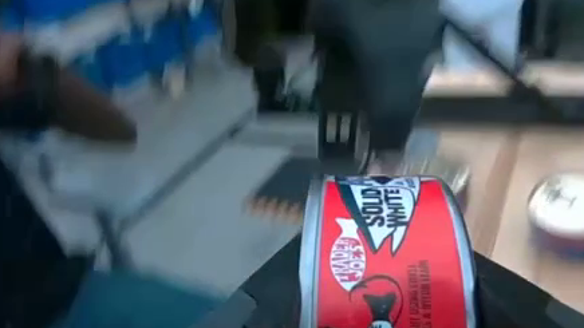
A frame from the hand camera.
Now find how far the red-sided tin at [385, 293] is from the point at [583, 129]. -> 577 mm
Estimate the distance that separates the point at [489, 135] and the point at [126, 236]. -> 1937 mm
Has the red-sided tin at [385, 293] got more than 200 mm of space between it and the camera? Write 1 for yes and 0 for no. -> 0
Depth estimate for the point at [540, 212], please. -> 382 mm
